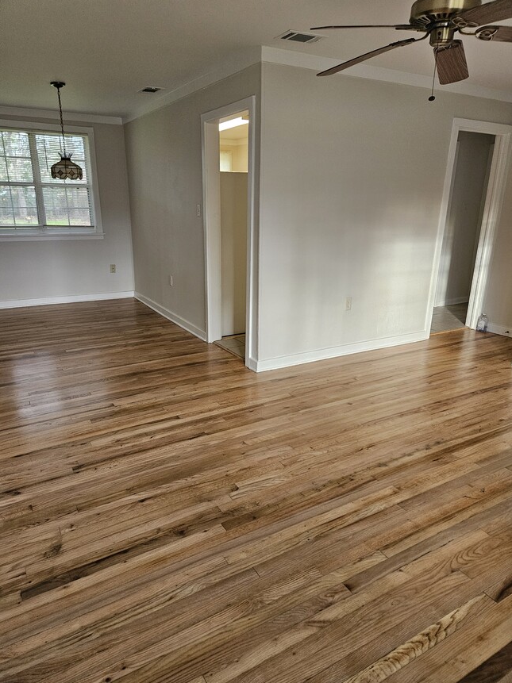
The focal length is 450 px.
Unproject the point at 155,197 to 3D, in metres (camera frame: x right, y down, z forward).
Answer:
(-1.27, -1.81, 5.72)

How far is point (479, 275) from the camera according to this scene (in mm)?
5408

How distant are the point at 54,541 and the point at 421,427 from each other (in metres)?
2.29

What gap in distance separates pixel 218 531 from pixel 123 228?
5.68m

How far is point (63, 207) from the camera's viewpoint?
6440 millimetres

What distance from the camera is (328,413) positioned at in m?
3.26

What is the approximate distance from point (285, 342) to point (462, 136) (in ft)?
13.8

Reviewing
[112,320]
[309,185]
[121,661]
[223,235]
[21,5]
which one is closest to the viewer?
[121,661]

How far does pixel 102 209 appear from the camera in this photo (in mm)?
6608

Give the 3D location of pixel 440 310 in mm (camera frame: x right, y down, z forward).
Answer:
(2623, -439, 6423)

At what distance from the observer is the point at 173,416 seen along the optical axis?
10.5ft

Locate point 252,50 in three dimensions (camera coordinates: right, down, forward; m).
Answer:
(-0.03, -2.18, 3.39)

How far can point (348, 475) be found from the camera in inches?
98.7

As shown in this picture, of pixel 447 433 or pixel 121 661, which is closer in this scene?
pixel 121 661

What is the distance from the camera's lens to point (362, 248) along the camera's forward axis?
4.28m

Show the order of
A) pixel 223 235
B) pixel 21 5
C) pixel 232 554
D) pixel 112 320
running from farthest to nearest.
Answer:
pixel 112 320, pixel 223 235, pixel 21 5, pixel 232 554

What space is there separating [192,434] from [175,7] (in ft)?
8.40

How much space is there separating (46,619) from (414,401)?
2742mm

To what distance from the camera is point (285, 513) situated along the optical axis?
7.20ft

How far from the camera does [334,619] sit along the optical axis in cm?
163

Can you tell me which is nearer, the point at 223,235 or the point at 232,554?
the point at 232,554

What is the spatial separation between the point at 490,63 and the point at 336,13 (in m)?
1.71

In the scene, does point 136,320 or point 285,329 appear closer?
point 285,329
